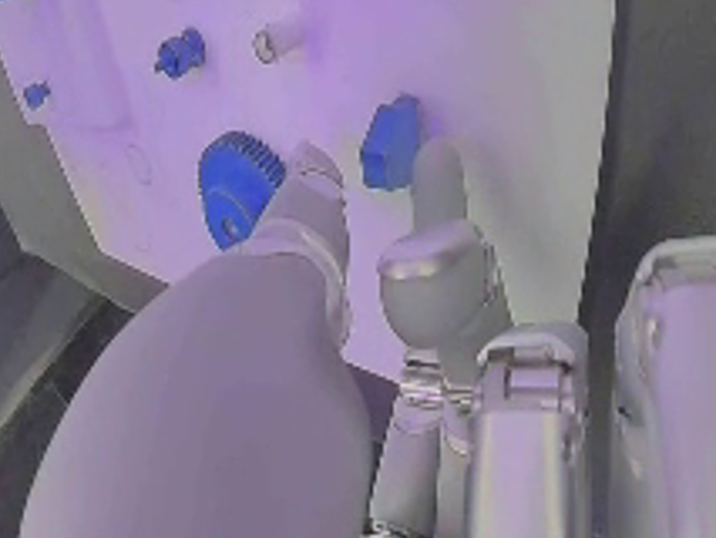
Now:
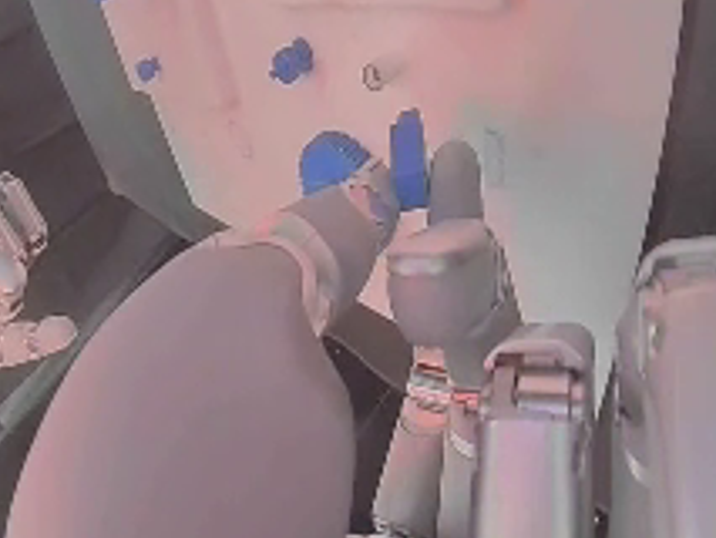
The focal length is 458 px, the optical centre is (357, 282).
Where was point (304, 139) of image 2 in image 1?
[201, 147]
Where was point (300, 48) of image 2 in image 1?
[190, 37]
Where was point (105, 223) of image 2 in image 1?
[24, 290]
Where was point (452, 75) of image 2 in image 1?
[355, 32]
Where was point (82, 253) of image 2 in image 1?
[0, 325]
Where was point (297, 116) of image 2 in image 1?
[192, 120]
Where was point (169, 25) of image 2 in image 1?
[56, 38]
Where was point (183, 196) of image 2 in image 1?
[90, 244]
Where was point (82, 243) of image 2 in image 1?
[0, 314]
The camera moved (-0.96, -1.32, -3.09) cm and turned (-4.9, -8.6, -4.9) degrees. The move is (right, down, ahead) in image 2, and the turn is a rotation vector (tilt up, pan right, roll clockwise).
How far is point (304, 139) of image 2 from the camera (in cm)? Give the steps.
Match in image 1: (201, 147)
Lens distortion: too large to triangulate
Depth ≈ 25.3 cm
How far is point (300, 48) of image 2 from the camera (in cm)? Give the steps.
Match in image 1: (190, 37)
Lens distortion: too large to triangulate
Depth ≈ 20.5 cm
